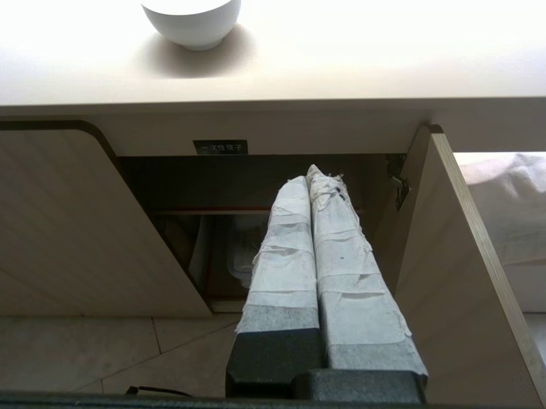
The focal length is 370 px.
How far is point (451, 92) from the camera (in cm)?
39.0
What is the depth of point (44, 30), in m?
0.456
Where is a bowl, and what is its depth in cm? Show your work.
Pixel: (195, 21)
Opposite edges: (153, 25), (234, 25)
Apparent size = 234 − 153 = 81 px
Real size ≈ 8.6 cm
Distance from the camera = focal length × real size ÷ apparent size = 370 × 8.6 ÷ 81 = 39.3 cm
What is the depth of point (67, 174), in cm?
48.8
